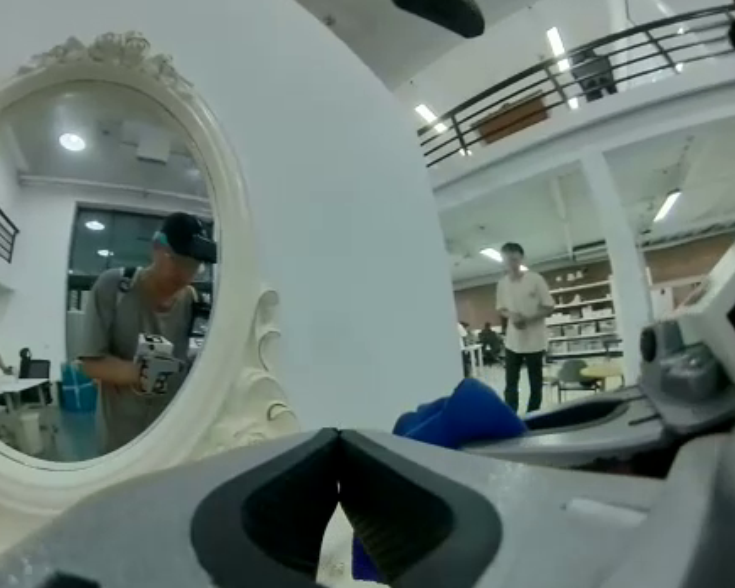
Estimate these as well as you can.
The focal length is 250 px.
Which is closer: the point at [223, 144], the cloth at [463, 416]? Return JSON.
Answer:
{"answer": "cloth at [463, 416]"}
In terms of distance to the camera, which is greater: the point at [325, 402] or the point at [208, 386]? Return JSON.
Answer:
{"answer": "point at [325, 402]"}
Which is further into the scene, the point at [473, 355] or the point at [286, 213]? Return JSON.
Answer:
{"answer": "point at [473, 355]"}
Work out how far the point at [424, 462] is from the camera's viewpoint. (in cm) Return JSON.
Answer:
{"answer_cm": 7.5}
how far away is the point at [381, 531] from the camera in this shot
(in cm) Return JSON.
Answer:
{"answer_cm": 7.1}
